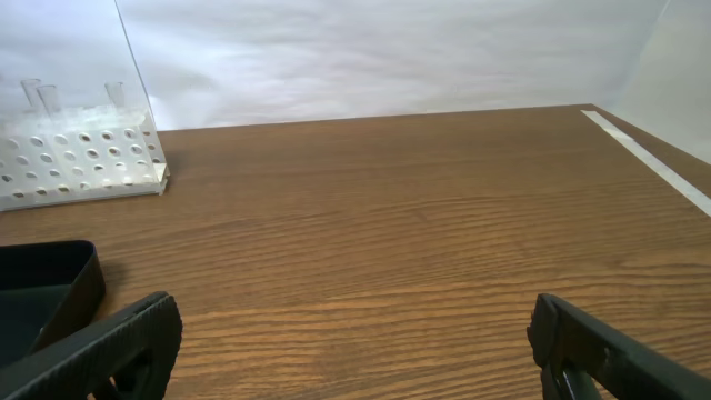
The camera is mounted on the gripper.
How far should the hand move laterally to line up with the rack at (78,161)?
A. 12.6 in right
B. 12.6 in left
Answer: B.
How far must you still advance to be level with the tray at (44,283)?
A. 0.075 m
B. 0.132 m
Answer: B.
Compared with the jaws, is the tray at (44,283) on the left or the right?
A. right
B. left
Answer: B.
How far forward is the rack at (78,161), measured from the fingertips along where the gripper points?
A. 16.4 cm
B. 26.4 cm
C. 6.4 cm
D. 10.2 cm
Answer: B.
